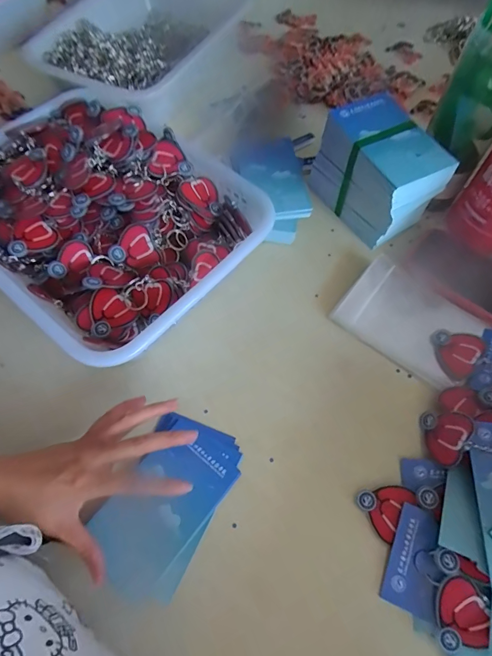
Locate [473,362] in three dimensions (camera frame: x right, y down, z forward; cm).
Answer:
(24.3, 3.7, 39.1)

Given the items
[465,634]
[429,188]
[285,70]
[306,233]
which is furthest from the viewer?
[285,70]

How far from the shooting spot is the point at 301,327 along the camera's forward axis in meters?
0.434

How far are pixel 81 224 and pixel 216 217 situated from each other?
15.3 centimetres

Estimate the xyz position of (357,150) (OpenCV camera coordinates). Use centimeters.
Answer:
(12.6, -20.1, 41.5)

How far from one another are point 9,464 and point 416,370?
15.86 inches

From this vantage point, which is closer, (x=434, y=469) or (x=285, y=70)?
(x=434, y=469)

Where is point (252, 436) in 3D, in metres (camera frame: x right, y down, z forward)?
(0.006, 0.112, 0.380)

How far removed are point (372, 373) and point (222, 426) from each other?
0.174 meters

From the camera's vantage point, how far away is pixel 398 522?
1.090 ft

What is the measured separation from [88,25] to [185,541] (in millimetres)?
747

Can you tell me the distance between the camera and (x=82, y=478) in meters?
0.299

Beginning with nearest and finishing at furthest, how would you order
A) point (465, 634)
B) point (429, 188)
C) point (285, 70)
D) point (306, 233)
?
point (465, 634), point (429, 188), point (306, 233), point (285, 70)

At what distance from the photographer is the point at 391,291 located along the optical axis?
437 millimetres

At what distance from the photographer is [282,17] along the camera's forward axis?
0.722m

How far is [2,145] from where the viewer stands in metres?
0.449

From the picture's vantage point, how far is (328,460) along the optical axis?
0.364m

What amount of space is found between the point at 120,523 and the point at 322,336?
0.280m

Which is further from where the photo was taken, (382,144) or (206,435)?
(382,144)

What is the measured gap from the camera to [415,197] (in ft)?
1.348

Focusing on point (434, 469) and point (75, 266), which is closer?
point (434, 469)

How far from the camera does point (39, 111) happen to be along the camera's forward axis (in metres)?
0.479

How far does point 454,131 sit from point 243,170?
252mm
